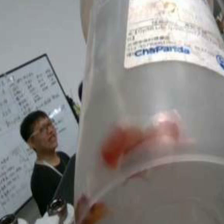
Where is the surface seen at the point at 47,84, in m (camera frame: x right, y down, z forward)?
(-0.672, -0.219, 2.791)

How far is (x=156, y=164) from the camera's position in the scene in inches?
2.74

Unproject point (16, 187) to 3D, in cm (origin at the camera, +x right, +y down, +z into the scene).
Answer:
(-83.0, 50.5, 230.5)

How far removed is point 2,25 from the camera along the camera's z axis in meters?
2.704

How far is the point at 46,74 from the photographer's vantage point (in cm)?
281.3

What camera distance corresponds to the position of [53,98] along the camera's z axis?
2.797 meters

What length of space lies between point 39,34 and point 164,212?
3.054m

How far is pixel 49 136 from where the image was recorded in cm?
171.0

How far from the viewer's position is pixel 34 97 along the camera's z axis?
2.648 metres

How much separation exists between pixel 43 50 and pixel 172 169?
2992 millimetres

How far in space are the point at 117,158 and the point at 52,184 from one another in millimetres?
1670

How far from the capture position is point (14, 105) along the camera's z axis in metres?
2.492

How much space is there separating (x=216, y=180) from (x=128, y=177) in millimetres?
26

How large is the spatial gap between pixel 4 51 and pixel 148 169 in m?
2.823

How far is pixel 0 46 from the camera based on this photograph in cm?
263.3

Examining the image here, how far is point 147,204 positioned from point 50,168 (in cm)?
170.2

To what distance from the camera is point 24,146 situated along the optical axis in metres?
2.448

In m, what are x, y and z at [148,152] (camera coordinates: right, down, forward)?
(0.011, 0.009, 0.072)
